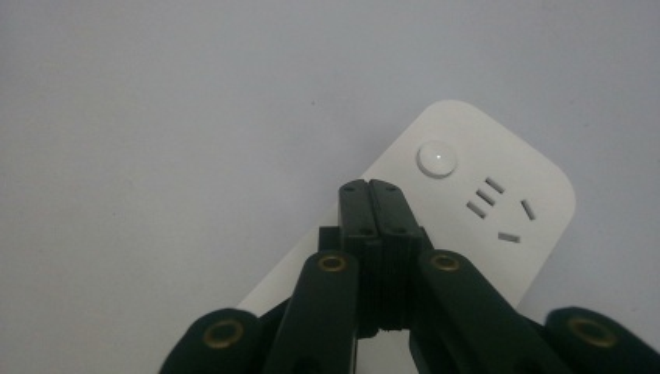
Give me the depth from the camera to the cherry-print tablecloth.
not in this picture

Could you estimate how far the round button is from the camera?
12.7 centimeters

